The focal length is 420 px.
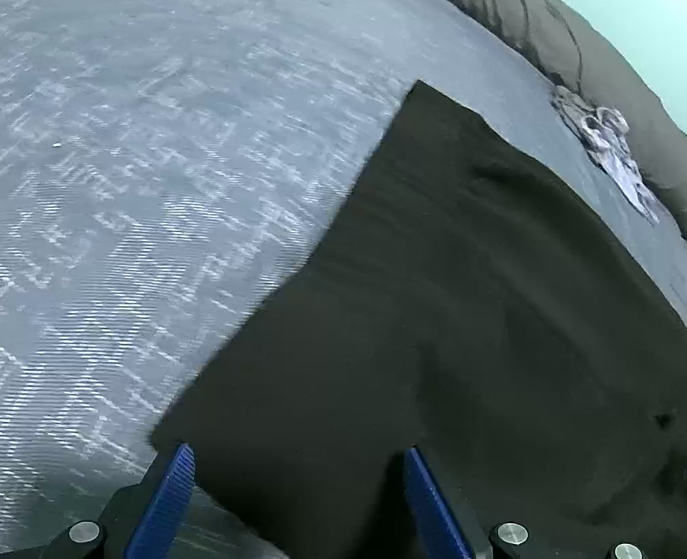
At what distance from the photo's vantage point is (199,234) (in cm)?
16.6

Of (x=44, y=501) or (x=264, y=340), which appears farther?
(x=264, y=340)

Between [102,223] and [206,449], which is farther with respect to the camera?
[102,223]

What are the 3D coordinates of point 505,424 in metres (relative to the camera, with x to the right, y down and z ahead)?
(0.081, 0.068, 0.190)

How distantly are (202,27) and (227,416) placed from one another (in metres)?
0.268

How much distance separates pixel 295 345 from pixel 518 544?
0.108 metres

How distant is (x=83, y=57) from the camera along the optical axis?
0.607ft

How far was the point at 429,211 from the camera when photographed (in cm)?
23.6

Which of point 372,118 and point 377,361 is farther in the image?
point 372,118

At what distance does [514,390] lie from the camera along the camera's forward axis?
0.665 ft

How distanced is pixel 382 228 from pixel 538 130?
0.409 meters

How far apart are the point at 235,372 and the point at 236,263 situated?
0.155 feet

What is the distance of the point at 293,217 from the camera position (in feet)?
0.643

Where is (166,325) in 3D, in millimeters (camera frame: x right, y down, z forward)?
(-62, 15, 140)

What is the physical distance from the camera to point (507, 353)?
21.2 centimetres

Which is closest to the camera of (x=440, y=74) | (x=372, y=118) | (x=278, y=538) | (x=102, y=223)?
(x=278, y=538)

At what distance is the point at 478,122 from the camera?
1.087ft

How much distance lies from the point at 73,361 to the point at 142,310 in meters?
0.032

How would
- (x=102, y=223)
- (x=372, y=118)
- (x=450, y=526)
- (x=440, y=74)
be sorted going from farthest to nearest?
(x=440, y=74) → (x=372, y=118) → (x=102, y=223) → (x=450, y=526)

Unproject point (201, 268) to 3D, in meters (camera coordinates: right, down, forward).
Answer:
(-0.055, -0.005, 0.159)

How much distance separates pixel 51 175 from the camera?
143 millimetres

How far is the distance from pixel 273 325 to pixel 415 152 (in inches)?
6.45

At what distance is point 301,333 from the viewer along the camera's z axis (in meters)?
0.161
